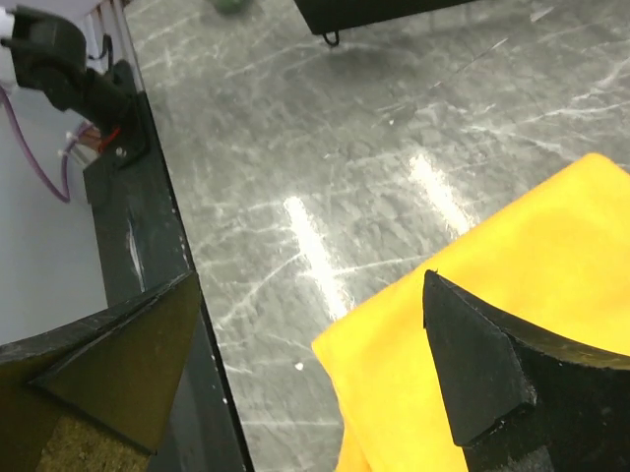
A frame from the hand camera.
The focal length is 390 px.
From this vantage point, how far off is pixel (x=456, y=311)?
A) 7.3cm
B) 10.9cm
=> B)
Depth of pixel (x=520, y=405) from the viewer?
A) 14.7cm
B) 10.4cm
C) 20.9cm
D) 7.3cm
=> D)
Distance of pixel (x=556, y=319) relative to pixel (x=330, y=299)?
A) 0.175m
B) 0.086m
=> A)
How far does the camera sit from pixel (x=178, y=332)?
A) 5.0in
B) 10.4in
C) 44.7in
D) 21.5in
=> A)
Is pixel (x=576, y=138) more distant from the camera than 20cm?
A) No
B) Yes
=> B)
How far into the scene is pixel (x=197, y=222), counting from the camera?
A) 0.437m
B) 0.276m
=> A)
